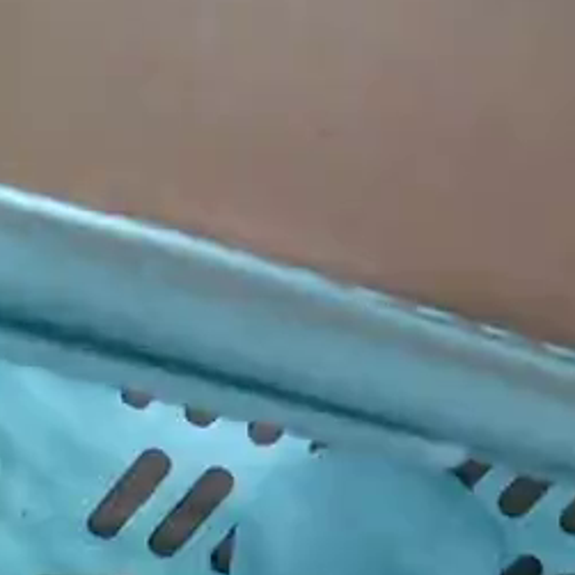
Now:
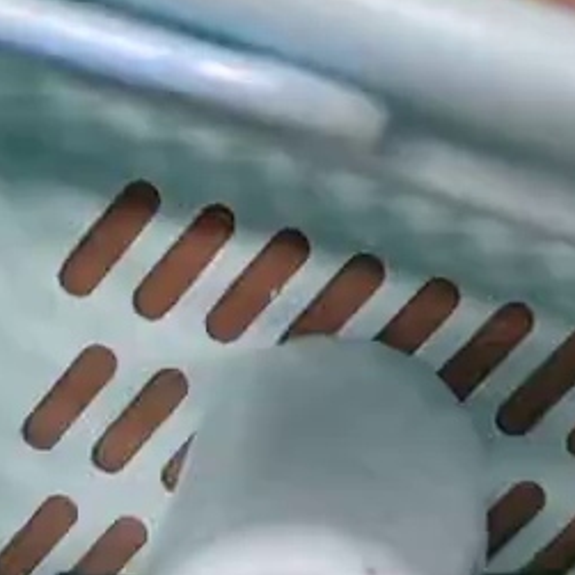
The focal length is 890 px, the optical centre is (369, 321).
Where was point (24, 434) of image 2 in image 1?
[89, 525]
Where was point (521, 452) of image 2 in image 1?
[523, 529]
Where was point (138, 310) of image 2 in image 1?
[189, 419]
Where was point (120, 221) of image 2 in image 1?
hidden
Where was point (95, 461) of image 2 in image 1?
[151, 547]
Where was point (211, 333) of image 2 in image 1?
[253, 438]
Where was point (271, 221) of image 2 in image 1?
hidden
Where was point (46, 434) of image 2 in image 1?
[109, 525]
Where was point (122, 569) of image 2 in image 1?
out of view
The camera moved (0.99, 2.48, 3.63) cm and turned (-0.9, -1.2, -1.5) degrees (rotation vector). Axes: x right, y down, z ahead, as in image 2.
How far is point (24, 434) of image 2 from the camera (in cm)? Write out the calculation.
Same point in image 1: (89, 525)
Lens distortion: small
Without the rotation = (89, 525) rotated by (0.9, 1.2, 1.5) degrees = (105, 502)
Shift in x = 105 - 24 = 81 px
Pixels from centre = 105 - 369 = -264 px
Depth = (focal length * move right - pixels from centre * move ahead) / shift = (890 * 0.99 - (-264) * 3.63) / 81 = (881.1 - (-958.32)) / 81 = 1839.42 / 81 = 22.7 cm
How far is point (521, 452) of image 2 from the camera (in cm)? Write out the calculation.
Same point in image 1: (523, 529)
Lens distortion: small
Without the rotation = (523, 529) rotated by (0.9, 1.2, 1.5) degrees = (536, 519)
Shift in y = 519 - 452 = 67 px
Pixels from centre = 519 - 321 = 198 px
Depth = (focal length * move down - pixels from centre * move ahead) / shift = (890 * 2.48 - 198 * 3.63) / 67 = (2207.2 - 718.74) / 67 = 1488.46 / 67 = 22.2 cm
